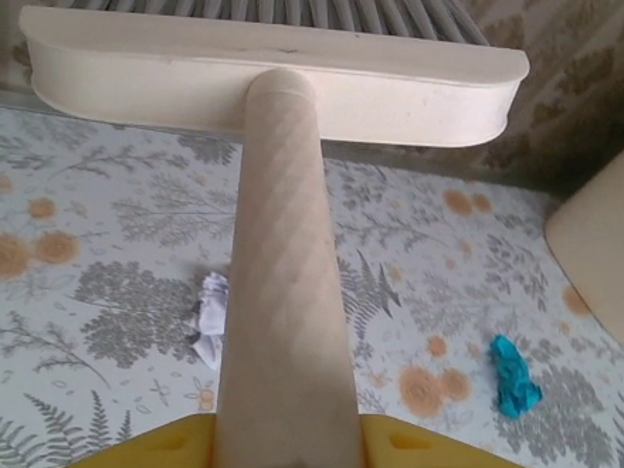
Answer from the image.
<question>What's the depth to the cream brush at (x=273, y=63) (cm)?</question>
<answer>The range from the camera to the cream brush at (x=273, y=63) is 15.2 cm.</answer>
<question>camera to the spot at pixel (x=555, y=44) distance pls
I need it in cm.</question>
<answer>From where the picture was taken, the spot at pixel (x=555, y=44) is about 61.1 cm away.</answer>
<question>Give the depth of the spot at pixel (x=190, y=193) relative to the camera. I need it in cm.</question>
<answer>The z-distance from the camera to the spot at pixel (x=190, y=193) is 51.1 cm.</answer>
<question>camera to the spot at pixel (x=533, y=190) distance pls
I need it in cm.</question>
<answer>From the viewpoint of this photo, the spot at pixel (x=533, y=190) is 77.0 cm away.</answer>
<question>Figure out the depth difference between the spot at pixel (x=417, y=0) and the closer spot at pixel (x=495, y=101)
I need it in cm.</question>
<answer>The depth of the spot at pixel (x=417, y=0) exceeds that of the spot at pixel (x=495, y=101) by 2.8 cm.</answer>
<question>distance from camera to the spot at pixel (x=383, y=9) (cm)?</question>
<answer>The spot at pixel (x=383, y=9) lies at roughly 19.0 cm from the camera.</answer>
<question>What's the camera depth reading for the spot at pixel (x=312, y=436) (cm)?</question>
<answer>Relative to the camera, the spot at pixel (x=312, y=436) sits at a depth of 7.4 cm.</answer>
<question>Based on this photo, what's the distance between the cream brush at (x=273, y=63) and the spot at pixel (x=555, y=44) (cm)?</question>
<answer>The actual distance between the cream brush at (x=273, y=63) and the spot at pixel (x=555, y=44) is close to 55.6 cm.</answer>
